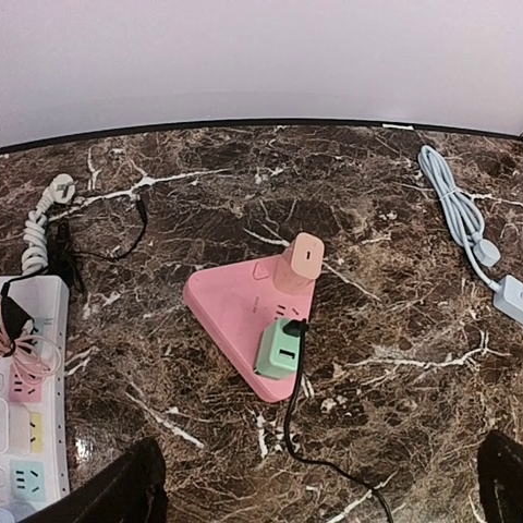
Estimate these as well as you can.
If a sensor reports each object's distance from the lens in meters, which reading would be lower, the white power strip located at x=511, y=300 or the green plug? the green plug
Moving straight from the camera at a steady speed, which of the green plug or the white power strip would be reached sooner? the green plug
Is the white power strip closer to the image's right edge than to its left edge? yes
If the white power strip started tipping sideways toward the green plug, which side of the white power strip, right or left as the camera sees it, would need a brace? left
